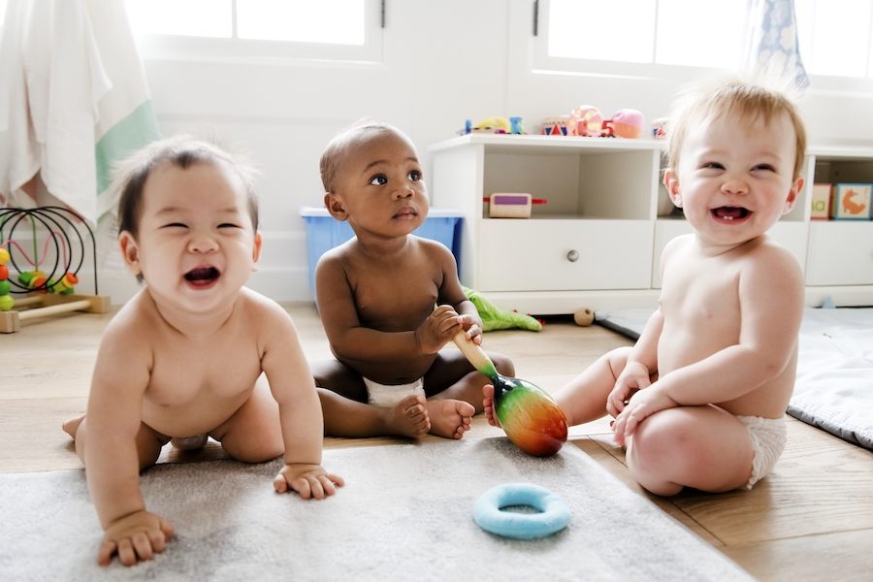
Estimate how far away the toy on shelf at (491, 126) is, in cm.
186.2
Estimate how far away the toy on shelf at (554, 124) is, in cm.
209.0
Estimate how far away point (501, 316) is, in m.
1.662
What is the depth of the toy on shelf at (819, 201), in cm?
207.8
